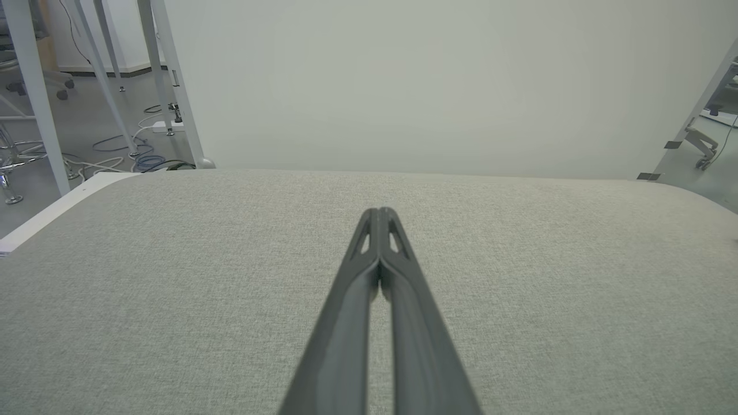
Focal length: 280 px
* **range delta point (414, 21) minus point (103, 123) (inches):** -39.8
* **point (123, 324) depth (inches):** 8.6
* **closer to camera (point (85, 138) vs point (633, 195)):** point (633, 195)
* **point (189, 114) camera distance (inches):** 26.0
